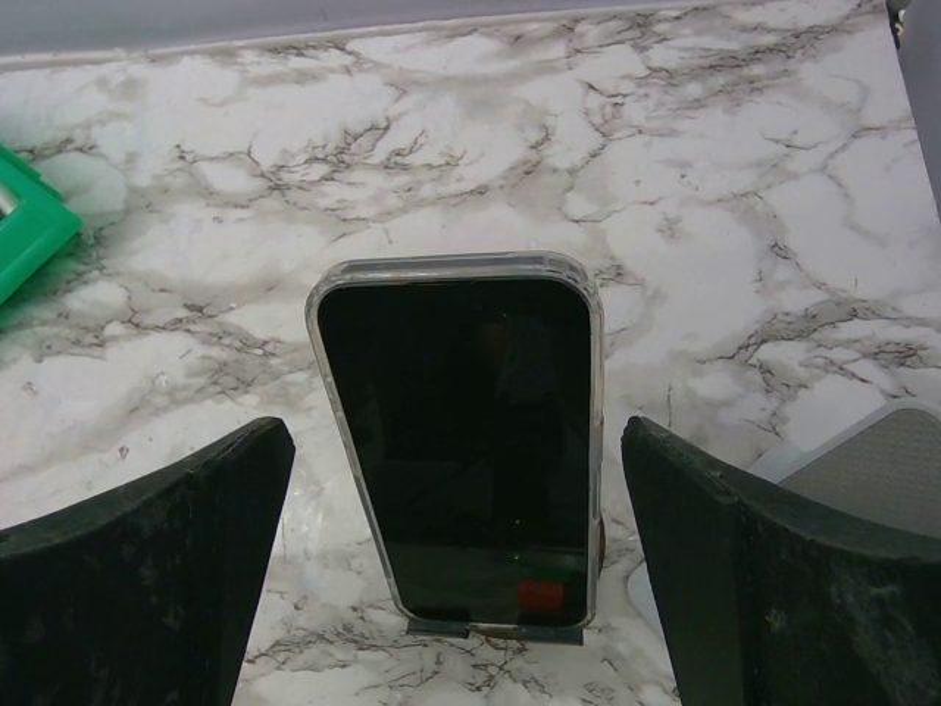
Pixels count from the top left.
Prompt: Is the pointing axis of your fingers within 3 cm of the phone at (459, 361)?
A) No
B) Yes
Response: B) Yes

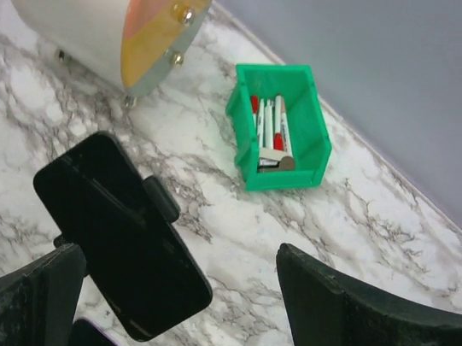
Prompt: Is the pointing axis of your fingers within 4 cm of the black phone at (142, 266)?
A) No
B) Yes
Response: A) No

